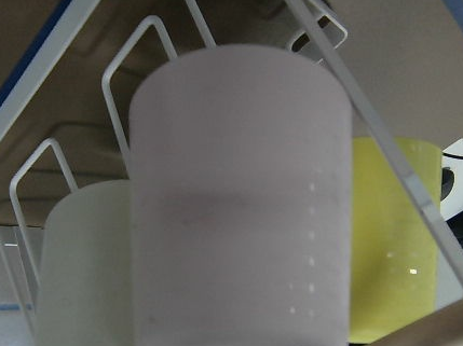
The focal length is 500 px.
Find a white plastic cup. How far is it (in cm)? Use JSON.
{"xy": [241, 126], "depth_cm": 12.7}
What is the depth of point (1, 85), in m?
0.229
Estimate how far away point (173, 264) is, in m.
0.125
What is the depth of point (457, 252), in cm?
15.8
